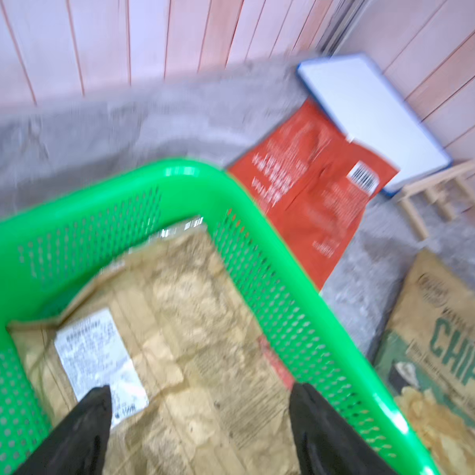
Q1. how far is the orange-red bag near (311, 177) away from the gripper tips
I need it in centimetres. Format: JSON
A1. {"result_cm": 38.6}

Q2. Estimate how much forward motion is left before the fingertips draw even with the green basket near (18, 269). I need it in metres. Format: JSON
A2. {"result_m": 0.118}

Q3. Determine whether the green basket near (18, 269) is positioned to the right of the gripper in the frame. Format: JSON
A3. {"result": false}

